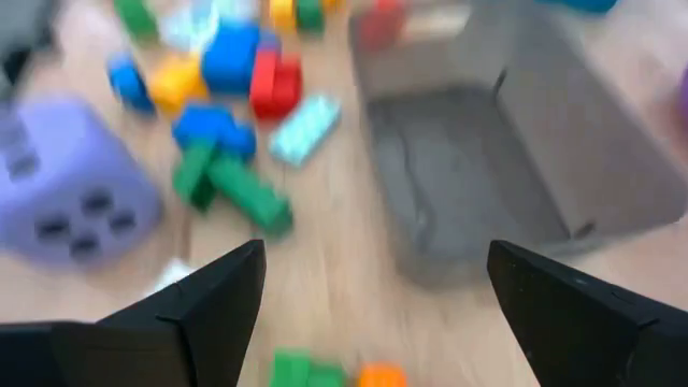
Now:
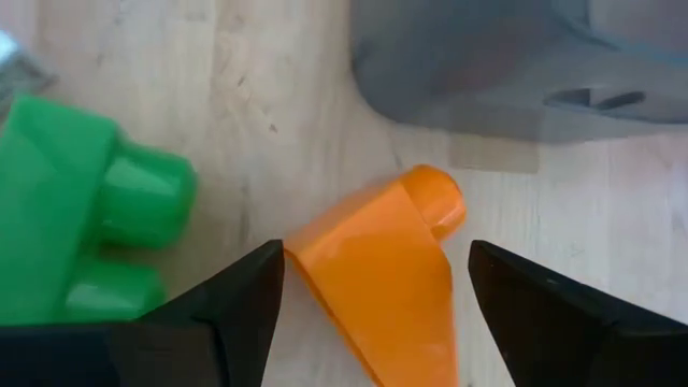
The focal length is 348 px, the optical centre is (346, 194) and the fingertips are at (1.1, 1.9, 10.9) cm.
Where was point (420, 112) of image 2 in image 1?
[447, 273]
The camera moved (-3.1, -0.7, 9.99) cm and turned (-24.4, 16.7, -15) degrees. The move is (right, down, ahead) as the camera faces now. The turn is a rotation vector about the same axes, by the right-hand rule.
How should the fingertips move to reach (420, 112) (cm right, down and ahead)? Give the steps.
In image 1: (447, 273)
Lens distortion: small
With the camera's turn undone = (447, 273) rotated by (24.4, -16.7, 15) degrees = (339, 132)
Shift in x = 339 − 420 = -81 px
Pixels from centre = 339 − 346 = -7 px
Depth = (focal length × move right − pixels from centre × move ahead) ÷ shift = (348 × (-3.1) − (-7) × 9.99) ÷ (-81) = (-1078.8 − (-69.93)) ÷ (-81) = -1008.87 ÷ (-81) = 12.5 cm
Right of the camera = (x − centre x) × depth ÷ focal length = (420 − 346) × 12.5 ÷ 348 = 2.7 cm
Down from the camera = (y − centre y) × depth ÷ focal length = (112 − 194) × 12.5 ÷ 348 = -2.9 cm
Offset = (right, down, depth) − fingertips = (2.7, -2.9, 12.5) − (1.1, 1.9, 10.9) = (1.6, -4.8, 1.6) cm
Between the fingers? no
